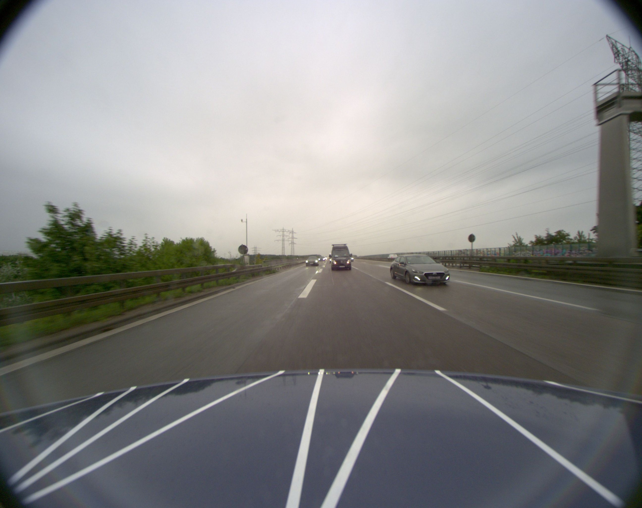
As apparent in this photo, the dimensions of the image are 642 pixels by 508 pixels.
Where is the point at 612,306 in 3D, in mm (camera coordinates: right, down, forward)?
(8180, 1393, 6351)

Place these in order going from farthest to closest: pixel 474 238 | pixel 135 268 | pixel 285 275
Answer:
pixel 474 238 → pixel 285 275 → pixel 135 268

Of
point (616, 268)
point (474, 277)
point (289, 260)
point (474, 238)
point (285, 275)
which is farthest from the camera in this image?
point (289, 260)

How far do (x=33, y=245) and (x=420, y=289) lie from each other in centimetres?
1699

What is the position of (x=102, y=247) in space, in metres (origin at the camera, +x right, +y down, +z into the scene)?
(-9.93, -0.38, 10.18)

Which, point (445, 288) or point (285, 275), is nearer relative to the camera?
point (445, 288)

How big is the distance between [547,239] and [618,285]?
143ft

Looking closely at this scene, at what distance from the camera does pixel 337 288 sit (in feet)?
36.0

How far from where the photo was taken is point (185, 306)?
26.3 ft

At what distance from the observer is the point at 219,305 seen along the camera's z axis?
26.2ft

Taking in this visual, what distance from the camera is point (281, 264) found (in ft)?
87.2

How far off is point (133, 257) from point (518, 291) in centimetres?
1765

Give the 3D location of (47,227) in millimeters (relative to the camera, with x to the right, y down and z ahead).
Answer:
(-11023, -1170, 9043)

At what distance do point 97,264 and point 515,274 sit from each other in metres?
21.8

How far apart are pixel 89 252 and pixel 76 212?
257 centimetres

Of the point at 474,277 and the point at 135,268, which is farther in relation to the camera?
the point at 474,277

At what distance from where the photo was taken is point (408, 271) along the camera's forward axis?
12383mm

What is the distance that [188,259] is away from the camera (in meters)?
14.1

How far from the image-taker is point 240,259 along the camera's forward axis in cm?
2257

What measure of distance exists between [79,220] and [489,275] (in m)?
22.0

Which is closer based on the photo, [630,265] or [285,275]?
[630,265]

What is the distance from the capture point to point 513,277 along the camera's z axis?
43.6 feet

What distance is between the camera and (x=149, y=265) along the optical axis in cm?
1268
